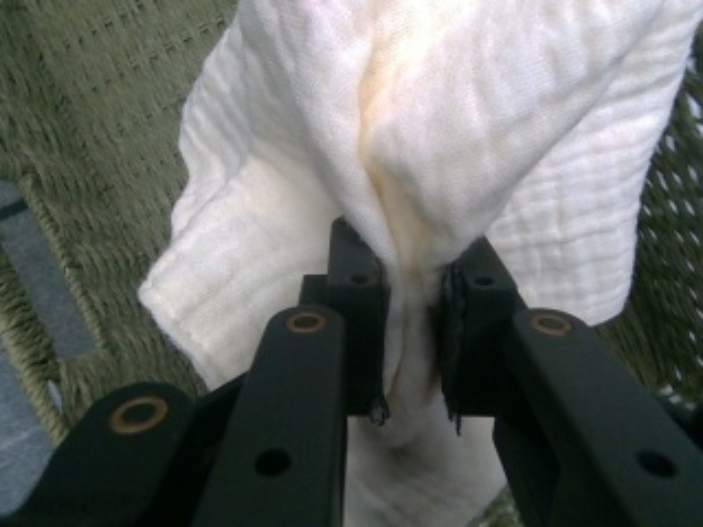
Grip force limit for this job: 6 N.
**Question:** Based on this photo, what's the distance between the white muslin cloth @ (x=431, y=143) and the point at (x=321, y=66)? No need to be exact. Answer in a sentence.
**Answer:** The distance separating the white muslin cloth @ (x=431, y=143) and the point at (x=321, y=66) is roughly 0.03 m.

**Question:** Check: the point at (x=113, y=238) nearer than 0.62 m to camera?
**Answer:** Yes

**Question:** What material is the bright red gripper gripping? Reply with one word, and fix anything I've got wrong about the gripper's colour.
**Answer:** Black

**Question:** Tell me which of the point at (x=633, y=334) and the point at (x=321, y=66) sits nearer to the lens. Answer in a sentence.
**Answer:** From the camera's viewpoint, the closer of the point at (x=633, y=334) and the point at (x=321, y=66) is the point at (x=321, y=66).

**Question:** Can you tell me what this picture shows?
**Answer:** A black two-fingered gripper pinches a crinkled white cloth above a green woven surface.

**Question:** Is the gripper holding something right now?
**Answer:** Yes, it is.

**Question:** Estimate the depth separation of the point at (x=36, y=95) relative to the point at (x=462, y=293). No need to be exact. Answer in a sentence.
**Answer:** Relative to the point at (x=462, y=293), the point at (x=36, y=95) is further back by 0.16 m.

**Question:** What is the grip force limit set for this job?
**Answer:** The grip force limit is 6 N.

